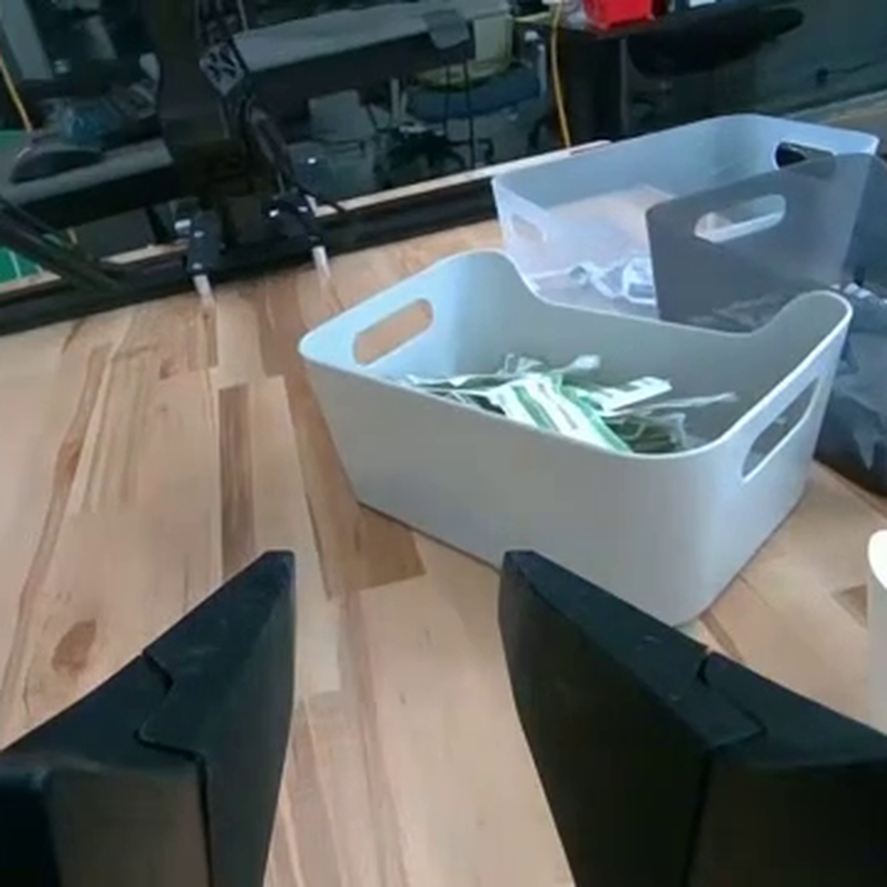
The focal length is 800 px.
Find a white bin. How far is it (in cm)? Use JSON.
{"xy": [649, 521], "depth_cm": 26.1}
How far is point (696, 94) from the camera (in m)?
3.440
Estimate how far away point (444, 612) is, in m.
0.321
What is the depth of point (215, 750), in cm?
6.3
